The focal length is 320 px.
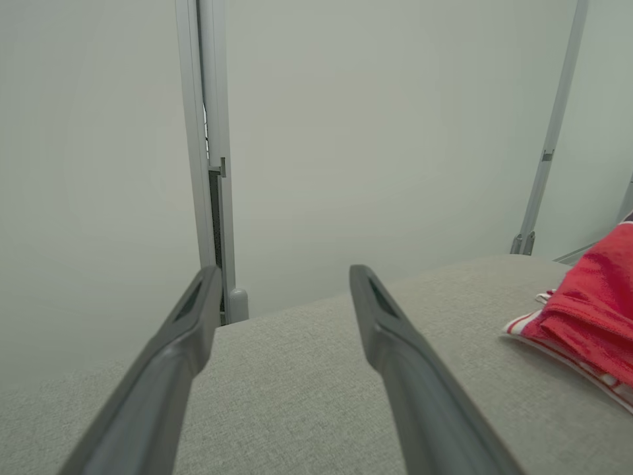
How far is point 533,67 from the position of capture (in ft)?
3.030

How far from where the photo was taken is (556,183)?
1156 millimetres

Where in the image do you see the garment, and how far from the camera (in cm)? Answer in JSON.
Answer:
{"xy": [629, 310], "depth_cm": 29.6}

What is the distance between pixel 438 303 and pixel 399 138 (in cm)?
48.2

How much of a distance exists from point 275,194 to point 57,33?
411 millimetres

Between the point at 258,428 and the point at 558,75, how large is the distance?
49.20 inches

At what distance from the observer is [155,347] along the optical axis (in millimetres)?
69

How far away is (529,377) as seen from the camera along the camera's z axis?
276 mm

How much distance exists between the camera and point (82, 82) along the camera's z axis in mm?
445

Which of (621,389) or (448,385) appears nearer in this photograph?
(448,385)

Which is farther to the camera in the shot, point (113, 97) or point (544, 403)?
point (113, 97)

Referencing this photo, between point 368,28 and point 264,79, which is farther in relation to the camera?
point 368,28

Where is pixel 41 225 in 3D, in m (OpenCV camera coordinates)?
(-0.425, -0.019, 0.464)

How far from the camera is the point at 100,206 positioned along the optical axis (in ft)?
1.644

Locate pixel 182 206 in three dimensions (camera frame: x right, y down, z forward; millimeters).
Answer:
(-241, -56, 570)

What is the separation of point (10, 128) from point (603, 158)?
5.745 feet

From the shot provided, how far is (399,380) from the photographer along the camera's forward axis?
7.1 cm

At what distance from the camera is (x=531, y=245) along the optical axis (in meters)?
1.167
